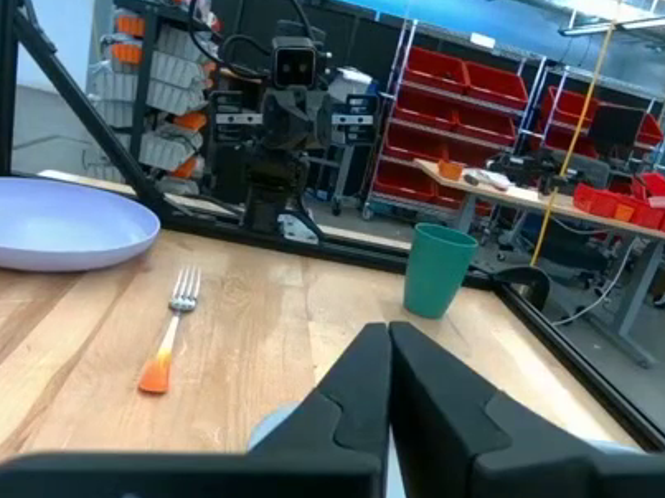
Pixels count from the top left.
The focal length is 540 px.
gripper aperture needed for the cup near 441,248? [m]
Around 0.068 meters.
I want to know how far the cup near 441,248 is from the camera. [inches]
Around 24.4 inches.
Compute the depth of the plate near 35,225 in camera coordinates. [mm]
Around 620 millimeters.
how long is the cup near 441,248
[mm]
Around 114 millimeters.
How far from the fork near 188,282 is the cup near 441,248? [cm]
Around 28.7 centimeters.
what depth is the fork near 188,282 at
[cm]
Around 57.8 centimeters.
